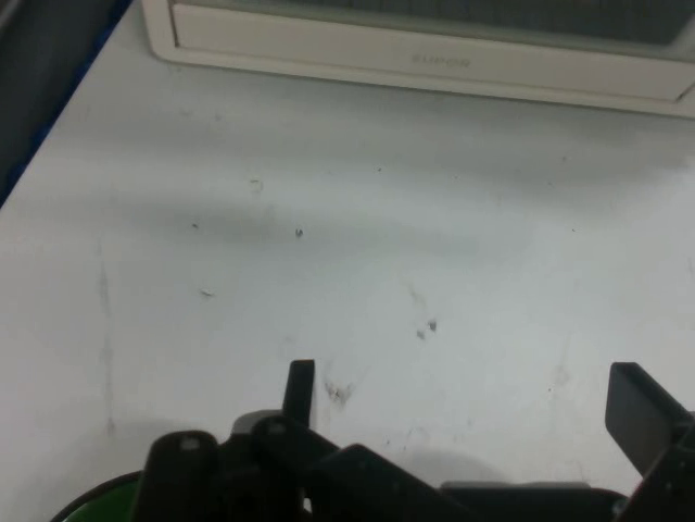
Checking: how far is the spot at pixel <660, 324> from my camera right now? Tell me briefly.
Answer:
That's 0.501 m.
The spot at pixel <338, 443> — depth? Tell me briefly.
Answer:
Approximately 0.439 m.
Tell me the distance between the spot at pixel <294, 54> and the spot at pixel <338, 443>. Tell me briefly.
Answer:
They're about 0.285 m apart.
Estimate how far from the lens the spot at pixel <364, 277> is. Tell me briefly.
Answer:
0.487 m from the camera.
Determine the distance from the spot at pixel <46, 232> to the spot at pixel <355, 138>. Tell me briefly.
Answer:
Estimated: 0.243 m.
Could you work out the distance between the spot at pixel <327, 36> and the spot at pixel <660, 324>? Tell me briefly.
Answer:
Around 0.329 m, point to point.
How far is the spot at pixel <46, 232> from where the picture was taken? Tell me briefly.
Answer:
It's about 0.472 m away.
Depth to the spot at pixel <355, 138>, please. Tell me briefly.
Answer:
The camera is 0.536 m from the spot at pixel <355, 138>.
